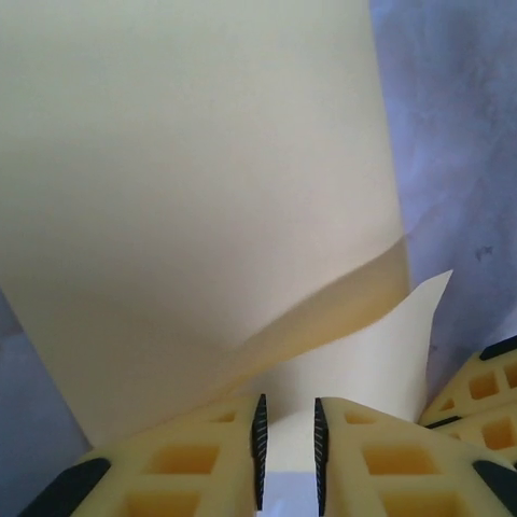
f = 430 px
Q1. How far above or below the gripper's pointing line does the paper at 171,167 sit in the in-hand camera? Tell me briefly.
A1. 52 millimeters up.

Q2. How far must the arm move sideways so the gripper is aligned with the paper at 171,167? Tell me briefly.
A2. About 23 millimeters to the left, I think.

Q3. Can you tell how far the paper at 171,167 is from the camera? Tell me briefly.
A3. Looks like 82 millimeters.

